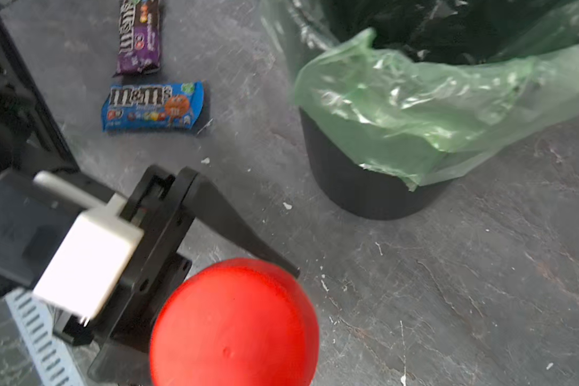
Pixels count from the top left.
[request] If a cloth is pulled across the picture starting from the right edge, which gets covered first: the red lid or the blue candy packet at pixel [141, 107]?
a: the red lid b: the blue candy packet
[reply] a
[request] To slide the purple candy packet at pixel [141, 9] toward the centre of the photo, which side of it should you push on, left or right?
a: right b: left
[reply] b
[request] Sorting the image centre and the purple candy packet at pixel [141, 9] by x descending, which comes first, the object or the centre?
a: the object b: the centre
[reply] b
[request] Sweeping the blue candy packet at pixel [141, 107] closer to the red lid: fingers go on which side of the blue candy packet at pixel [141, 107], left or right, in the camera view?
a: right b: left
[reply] b
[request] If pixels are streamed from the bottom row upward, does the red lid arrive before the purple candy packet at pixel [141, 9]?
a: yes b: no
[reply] a
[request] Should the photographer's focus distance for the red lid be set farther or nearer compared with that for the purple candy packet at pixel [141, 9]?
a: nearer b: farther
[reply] a
